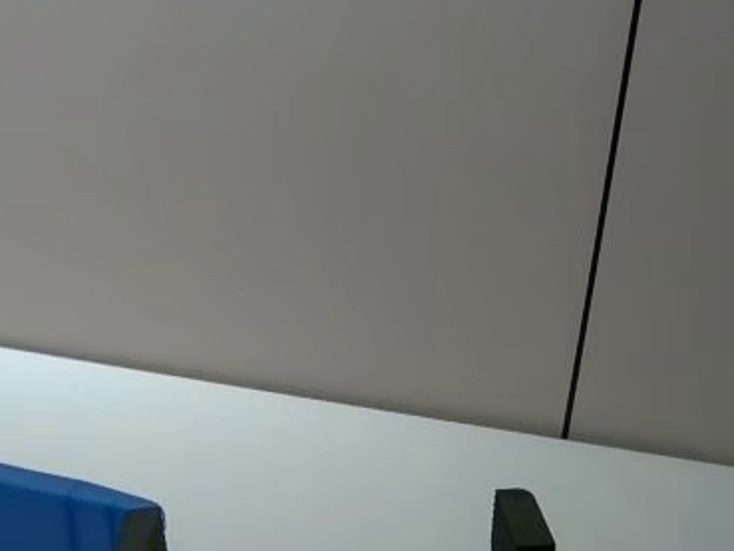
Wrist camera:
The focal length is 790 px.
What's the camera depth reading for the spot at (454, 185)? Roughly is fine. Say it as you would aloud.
five hundred forty millimetres

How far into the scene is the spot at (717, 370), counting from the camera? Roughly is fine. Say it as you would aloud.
five hundred thirty-eight millimetres

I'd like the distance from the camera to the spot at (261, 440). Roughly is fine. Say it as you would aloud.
five hundred forty-eight millimetres

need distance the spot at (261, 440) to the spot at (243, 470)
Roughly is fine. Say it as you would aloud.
thirty-eight millimetres

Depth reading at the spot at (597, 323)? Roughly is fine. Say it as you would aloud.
five hundred forty-seven millimetres

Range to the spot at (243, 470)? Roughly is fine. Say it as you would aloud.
five hundred thirteen millimetres

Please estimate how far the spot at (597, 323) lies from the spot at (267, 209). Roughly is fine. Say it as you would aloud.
two hundred forty-five millimetres

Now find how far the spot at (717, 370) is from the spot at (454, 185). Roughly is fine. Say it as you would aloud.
two hundred fifteen millimetres

